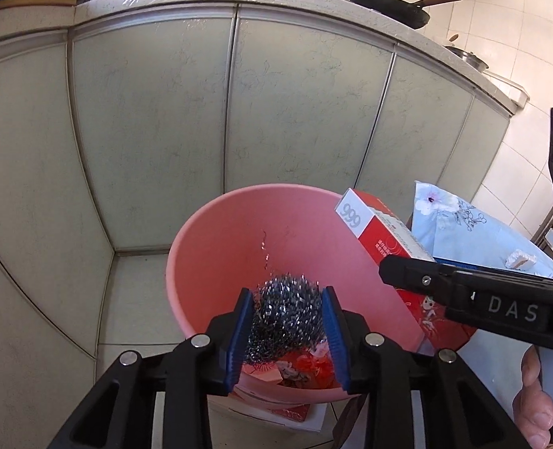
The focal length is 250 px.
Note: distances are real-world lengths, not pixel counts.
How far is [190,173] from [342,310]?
581 millimetres

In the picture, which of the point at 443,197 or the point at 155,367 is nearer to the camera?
the point at 155,367

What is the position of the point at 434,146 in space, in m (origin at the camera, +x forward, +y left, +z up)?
(0.699, -0.541, 0.276)

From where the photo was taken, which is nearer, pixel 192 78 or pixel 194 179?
pixel 192 78

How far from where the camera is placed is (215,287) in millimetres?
257

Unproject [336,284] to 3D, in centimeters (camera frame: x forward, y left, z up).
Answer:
(32.2, -8.1, -8.2)

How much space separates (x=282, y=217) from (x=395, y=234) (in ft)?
0.551

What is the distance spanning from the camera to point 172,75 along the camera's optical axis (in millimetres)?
421

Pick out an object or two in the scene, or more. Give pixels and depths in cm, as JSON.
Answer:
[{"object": "pink bucket", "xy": [219, 249], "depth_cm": 25.7}]

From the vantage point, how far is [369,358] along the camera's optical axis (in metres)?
0.068

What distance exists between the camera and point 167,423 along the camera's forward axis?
0.134ft

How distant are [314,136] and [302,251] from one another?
388 millimetres

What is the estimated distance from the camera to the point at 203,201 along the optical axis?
661 mm

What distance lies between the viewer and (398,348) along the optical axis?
0.067 metres

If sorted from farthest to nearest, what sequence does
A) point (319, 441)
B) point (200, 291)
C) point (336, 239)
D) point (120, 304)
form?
point (120, 304), point (319, 441), point (336, 239), point (200, 291)

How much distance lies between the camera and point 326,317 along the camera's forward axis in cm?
10.1

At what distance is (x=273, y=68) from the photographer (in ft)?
1.525

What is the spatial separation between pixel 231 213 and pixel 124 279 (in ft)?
2.063
